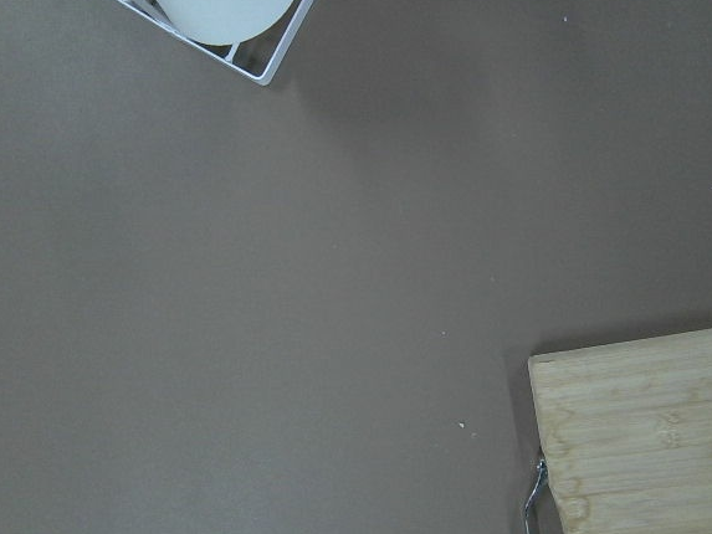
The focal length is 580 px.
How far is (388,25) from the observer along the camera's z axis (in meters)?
0.36

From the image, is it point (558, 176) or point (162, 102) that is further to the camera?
point (162, 102)

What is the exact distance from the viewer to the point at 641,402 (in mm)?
340

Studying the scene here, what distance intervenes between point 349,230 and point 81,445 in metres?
0.24

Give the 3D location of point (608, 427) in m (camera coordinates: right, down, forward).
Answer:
(0.150, 0.096, 0.343)

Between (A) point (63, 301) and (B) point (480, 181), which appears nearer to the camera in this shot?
(B) point (480, 181)

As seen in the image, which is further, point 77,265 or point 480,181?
point 77,265

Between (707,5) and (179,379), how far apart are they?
404mm

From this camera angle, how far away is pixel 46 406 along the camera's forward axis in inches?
15.76

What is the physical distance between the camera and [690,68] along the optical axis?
13.61 inches

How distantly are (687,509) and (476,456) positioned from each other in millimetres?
124

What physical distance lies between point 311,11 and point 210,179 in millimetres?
126

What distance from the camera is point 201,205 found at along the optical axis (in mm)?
382

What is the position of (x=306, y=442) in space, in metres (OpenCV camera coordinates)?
(-0.033, 0.117, 0.381)

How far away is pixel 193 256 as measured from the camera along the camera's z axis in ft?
1.26

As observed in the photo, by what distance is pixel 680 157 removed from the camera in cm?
34.8

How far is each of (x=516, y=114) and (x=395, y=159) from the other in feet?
0.26

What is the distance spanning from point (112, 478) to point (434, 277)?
0.858 ft

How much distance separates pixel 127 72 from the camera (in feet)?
1.26

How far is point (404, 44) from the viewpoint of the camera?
36.4 cm

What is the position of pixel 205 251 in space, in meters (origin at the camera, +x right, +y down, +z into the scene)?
(-0.100, -0.010, 0.383)
